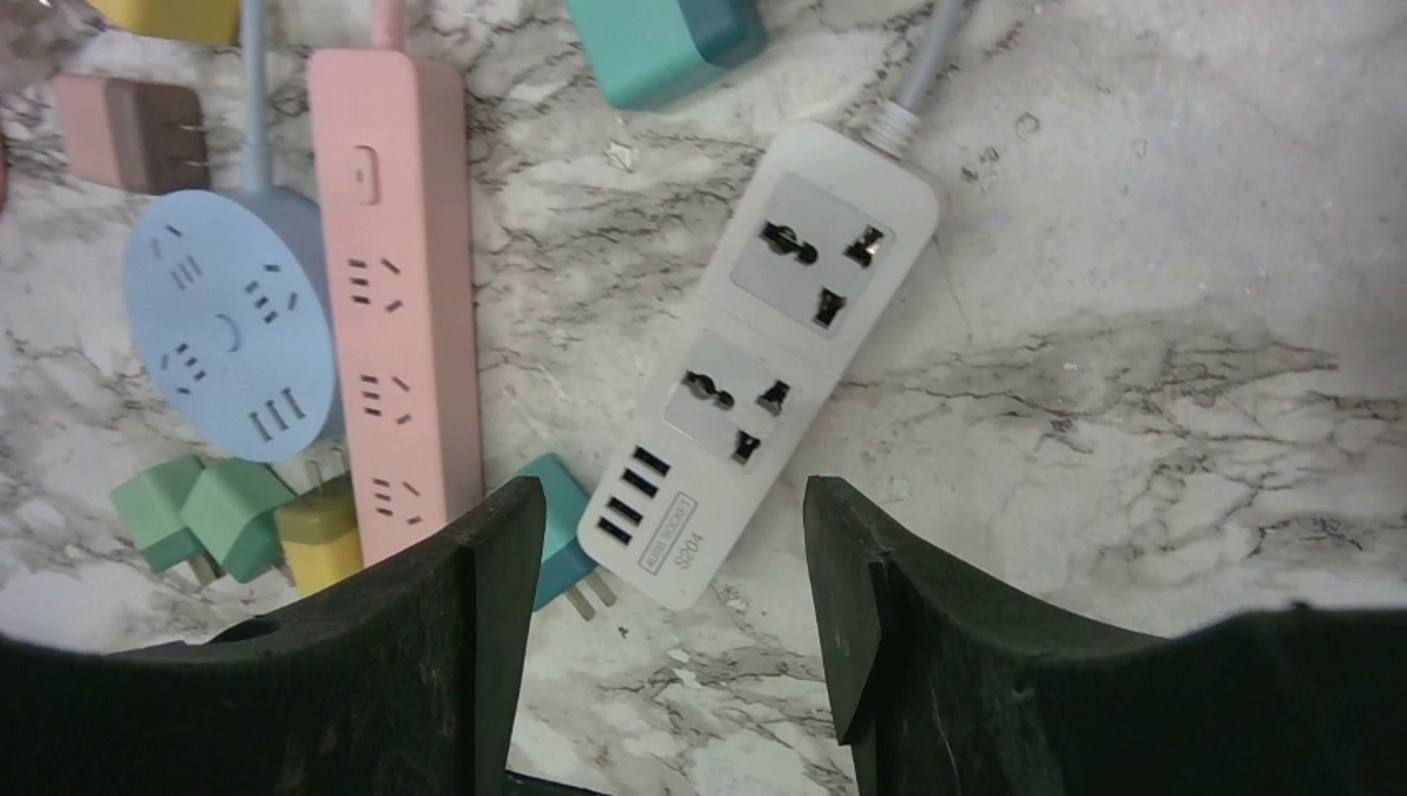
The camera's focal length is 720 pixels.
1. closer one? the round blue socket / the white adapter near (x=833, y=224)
the white adapter
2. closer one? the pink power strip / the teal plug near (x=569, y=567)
the pink power strip
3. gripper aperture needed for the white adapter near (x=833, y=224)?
46mm
